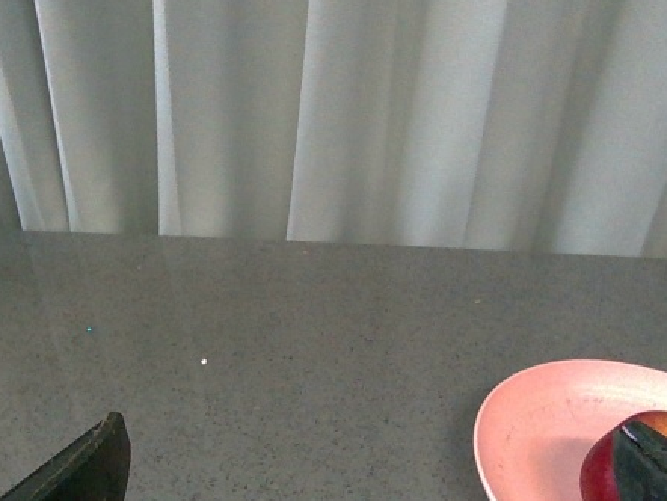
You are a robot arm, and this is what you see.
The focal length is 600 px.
Question: Is the separation between the plate at 537,456 and the tool tip below 8.9 inches?
Answer: No.

